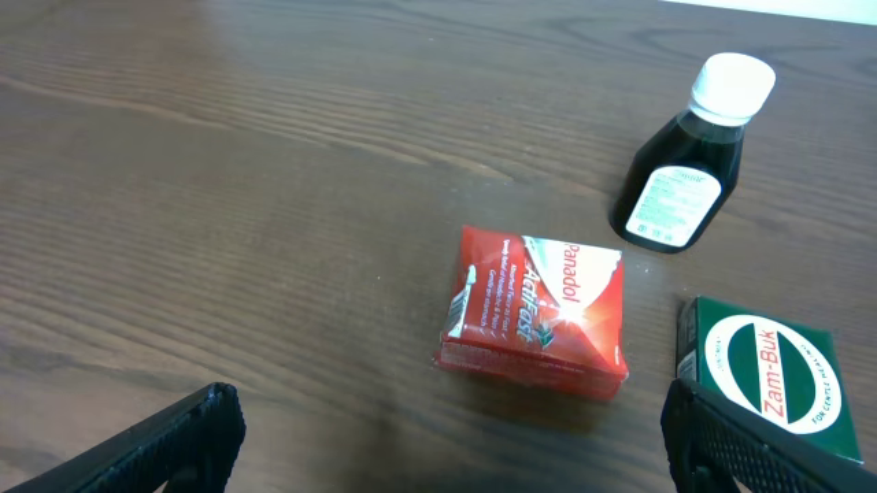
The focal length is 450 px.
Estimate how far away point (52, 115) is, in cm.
35.0
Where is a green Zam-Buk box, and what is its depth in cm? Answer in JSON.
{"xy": [757, 356], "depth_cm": 20.1}
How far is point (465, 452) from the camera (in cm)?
19.9
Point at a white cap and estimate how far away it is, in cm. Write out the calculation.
Pixel: (735, 81)
Endpoints: (714, 123), (747, 56)
Apparent span = sqrt((747 - 714)^2 + (123 - 56)^2) = 75 px
Actual span: about 3.2 cm
Depth = focal length * actual span / apparent span = 450 * 3.2 / 75 = 19.2 cm
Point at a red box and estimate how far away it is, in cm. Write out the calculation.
Pixel: (530, 333)
Endpoints: (453, 293), (620, 327)
Apparent span = sqrt((620 - 453)^2 + (327 - 293)^2) = 170 px
Actual span: about 7.9 cm
Depth = focal length * actual span / apparent span = 450 * 7.9 / 170 = 20.9 cm
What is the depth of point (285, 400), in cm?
21.2
